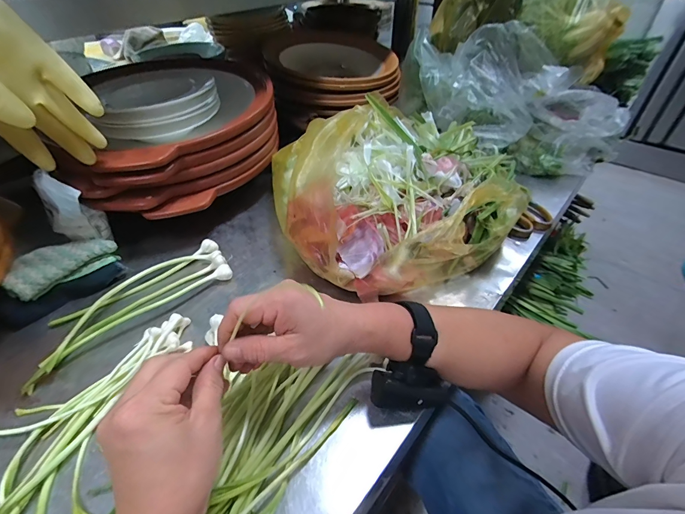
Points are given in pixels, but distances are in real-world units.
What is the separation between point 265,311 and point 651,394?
281 millimetres

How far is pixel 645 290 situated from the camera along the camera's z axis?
1.499 meters

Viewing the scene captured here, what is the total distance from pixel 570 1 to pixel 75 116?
0.811m

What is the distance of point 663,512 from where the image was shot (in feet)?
0.647

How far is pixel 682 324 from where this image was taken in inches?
54.61

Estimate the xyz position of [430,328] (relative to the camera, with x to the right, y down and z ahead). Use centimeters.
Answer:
(8.4, 6.8, 32.3)

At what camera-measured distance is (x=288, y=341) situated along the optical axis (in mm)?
271

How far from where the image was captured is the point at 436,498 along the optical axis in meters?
0.431

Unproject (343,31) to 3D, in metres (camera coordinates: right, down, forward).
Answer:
(0.005, -0.705, 1.062)

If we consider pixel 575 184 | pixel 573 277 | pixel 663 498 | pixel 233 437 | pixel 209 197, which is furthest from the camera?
pixel 573 277

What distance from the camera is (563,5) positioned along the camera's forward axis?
611 millimetres

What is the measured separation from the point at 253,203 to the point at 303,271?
0.671ft

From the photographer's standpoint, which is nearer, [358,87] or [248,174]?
[248,174]

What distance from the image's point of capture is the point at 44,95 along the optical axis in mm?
373

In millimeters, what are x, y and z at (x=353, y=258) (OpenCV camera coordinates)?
(14, 2, 438)

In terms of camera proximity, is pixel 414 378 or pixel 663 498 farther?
pixel 414 378

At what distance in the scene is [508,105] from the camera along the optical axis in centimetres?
62.3

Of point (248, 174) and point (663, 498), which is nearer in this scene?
point (663, 498)

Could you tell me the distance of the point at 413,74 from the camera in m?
0.710

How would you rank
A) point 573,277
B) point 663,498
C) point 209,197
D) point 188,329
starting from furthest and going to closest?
point 573,277, point 209,197, point 188,329, point 663,498

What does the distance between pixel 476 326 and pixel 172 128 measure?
574 millimetres

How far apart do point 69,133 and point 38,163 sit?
0.054 m

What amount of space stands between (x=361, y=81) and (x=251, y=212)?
15.12 inches
